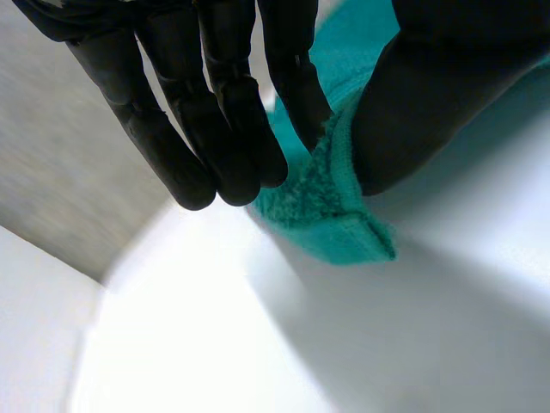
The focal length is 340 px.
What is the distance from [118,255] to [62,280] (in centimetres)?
10.5

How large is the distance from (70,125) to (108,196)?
0.125m

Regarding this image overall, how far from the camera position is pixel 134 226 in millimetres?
600

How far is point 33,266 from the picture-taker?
0.479m

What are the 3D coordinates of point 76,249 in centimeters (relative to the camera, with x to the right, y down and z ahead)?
(-33.5, 6.7, 56.2)

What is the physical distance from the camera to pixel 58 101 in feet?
1.683

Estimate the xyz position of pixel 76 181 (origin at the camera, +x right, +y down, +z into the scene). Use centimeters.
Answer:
(-32.3, -4.6, 54.4)

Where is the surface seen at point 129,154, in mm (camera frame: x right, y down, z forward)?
(-250, -94, 573)

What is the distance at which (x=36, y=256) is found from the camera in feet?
1.634

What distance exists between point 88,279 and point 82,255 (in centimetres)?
4.7

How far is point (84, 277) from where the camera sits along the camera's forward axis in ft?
1.782

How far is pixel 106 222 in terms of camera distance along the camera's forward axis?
1.896 ft

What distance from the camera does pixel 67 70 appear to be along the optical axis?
0.511m

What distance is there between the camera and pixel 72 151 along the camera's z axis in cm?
53.2

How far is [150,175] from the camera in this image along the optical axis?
0.597 meters

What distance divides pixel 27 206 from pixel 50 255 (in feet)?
0.278
